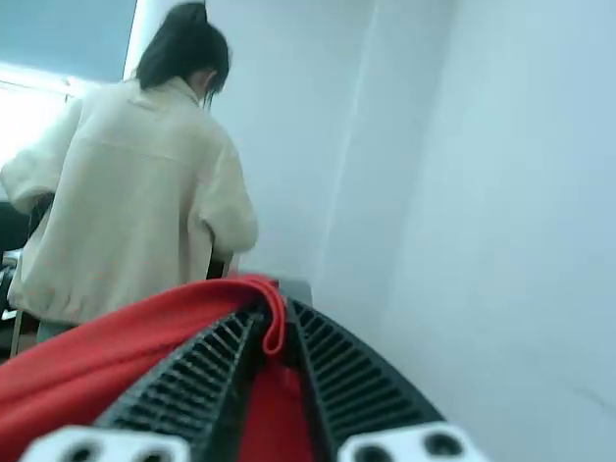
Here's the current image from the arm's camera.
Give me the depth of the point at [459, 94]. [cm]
129.1 centimeters
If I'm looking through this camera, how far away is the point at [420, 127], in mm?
1440 millimeters
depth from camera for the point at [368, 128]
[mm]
1737 millimeters
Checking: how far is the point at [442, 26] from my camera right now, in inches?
55.9 inches
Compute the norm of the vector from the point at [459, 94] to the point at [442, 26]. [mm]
285 millimeters
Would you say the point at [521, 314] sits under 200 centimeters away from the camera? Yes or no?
yes
